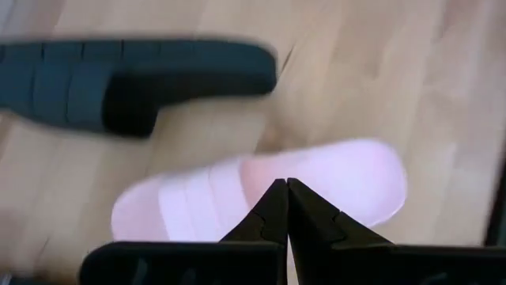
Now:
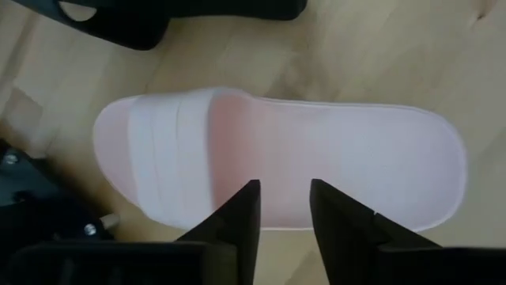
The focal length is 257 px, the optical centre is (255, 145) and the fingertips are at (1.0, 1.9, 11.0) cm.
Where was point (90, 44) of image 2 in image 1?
[79, 145]
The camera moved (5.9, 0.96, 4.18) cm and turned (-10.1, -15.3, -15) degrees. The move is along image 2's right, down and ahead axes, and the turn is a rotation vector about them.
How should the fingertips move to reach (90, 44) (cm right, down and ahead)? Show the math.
In image 1: (79, 145)
Lens distortion: small
Without the rotation = (79, 145) rotated by (10.1, 15.3, 15) degrees = (173, 69)
Shift in x = 173 - 90 = 83 px
Pixels from centre = 173 - 255 = -82 px
Depth = (focal length · move right - pixels from centre · move ahead) / shift = (257 · 5.9 - (-82) · 4.18) / 83 = (1516.3 - (-342.76)) / 83 = 1859.06 / 83 = 22.4 cm
Right of the camera ≈ -14.6 cm
Down from the camera ≈ -8.9 cm
Offset = (right, down, depth) - fingertips = (-14.6, -8.9, 22.4) - (1.0, 1.9, 11.0) = (-15.6, -10.8, 11.4) cm
Would the fingertips close on that exact spot? no
